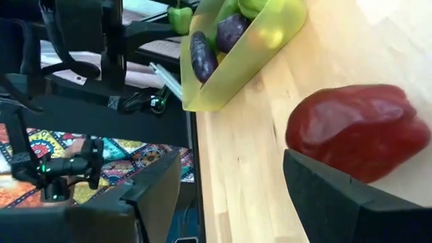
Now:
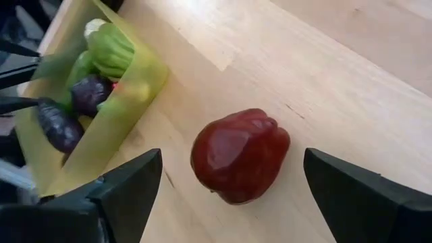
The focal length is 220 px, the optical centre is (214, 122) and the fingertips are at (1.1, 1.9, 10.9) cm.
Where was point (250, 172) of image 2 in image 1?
[344, 159]
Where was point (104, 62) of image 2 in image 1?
[244, 3]
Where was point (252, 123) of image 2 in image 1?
[371, 104]
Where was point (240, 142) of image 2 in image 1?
[344, 122]
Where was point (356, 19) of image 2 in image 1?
out of view
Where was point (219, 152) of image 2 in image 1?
[315, 125]
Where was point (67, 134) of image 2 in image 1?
[205, 67]
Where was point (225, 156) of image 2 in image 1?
[321, 131]
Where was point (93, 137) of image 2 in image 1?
[220, 75]
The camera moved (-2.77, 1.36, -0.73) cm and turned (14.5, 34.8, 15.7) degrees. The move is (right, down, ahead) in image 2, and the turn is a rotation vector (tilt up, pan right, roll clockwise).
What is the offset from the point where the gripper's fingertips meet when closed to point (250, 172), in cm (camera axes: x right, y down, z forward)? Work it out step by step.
In image 1: (344, 159)
Lens distortion: small
Corrected for the turn = (344, 159) rotated by (-14.5, -34.8, -15.7) degrees = (213, 194)
Parallax in x = 213 − 250 = -37 px
Pixels from centre = 213 − 214 = -1 px
Depth = (focal length × move right − pixels from centre × move ahead) / parallax = (220 × (-2.77) − (-1) × (-0.73)) / (-37) = (-609.4 − 0.73) / (-37) = -610.13 / (-37) = 16.5 cm
Right of the camera = (x − centre x) × depth / focal length = (250 − 214) × 16.5 / 220 = 2.7 cm
Down from the camera = (y − centre y) × depth / focal length = (172 − 122) × 16.5 / 220 = 3.8 cm
From the fingertips = (right, down, depth) − fingertips = (2.7, 3.8, 16.5) − (1.1, 1.9, 10.9) = (1.6, 1.9, 5.6) cm
Between the fingers? no
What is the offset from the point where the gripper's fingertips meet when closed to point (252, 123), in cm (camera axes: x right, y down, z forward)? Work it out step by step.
In image 1: (371, 104)
Lens distortion: small
Corrected for the turn = (371, 104) rotated by (-14.5, -34.8, -15.7) degrees = (216, 142)
Parallax in x = 216 − 252 = -36 px
Pixels from centre = 216 − 214 = 2 px
Depth = (focal length × move right − pixels from centre × move ahead) / parallax = (220 × (-2.77) − 2 × (-0.73)) / (-36) = (-609.4 − (-1.46)) / (-36) = -607.94 / (-36) = 16.9 cm
Right of the camera = (x − centre x) × depth / focal length = (252 − 214) × 16.9 / 220 = 2.9 cm
Down from the camera = (y − centre y) × depth / focal length = (123 − 122) × 16.9 / 220 = 0.1 cm
From the fingertips = (right, down, depth) − fingertips = (2.9, 0.1, 16.9) − (1.1, 1.9, 10.9) = (1.8, -1.8, 6.0) cm
Between the fingers? no
